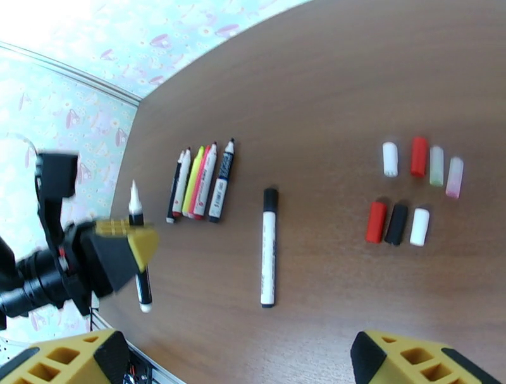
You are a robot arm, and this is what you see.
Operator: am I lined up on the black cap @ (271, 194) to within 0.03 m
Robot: nope
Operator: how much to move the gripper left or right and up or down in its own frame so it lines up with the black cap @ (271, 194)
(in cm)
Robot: The sideways and vertical offset from the gripper's axis to the black cap @ (271, 194) is 2.8 cm to the right and 4.7 cm down.
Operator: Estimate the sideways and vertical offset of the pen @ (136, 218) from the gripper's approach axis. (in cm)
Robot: The in-plane displacement from the gripper axis to the pen @ (136, 218) amounts to 10.8 cm to the left and 3.2 cm down.
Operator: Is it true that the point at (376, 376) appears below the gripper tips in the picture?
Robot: Yep.
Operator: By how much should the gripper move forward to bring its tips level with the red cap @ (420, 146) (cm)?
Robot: Around 16.0 cm to go.
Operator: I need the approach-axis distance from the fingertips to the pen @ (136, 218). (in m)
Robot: 0.154 m from the fingertips.
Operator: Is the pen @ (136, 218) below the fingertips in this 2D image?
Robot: Nope.
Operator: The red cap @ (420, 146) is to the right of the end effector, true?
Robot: yep
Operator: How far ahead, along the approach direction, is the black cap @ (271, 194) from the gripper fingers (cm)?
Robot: About 24.3 cm.
